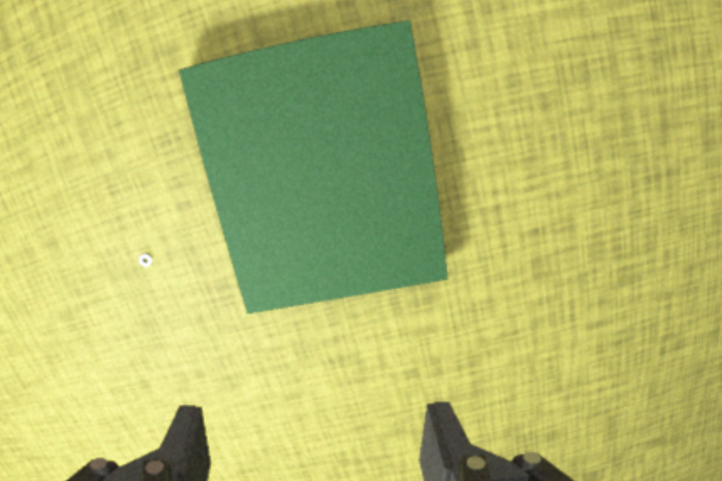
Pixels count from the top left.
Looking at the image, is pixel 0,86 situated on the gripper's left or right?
Pixel 0,86? left.

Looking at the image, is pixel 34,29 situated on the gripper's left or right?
Pixel 34,29? left.

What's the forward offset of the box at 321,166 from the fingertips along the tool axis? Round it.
Roughly 25 cm ahead of the tips.

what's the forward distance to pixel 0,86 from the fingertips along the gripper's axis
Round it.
About 30 cm along the axis.

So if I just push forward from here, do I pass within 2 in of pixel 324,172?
Yes

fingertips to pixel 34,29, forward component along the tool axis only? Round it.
Roughly 29 cm.

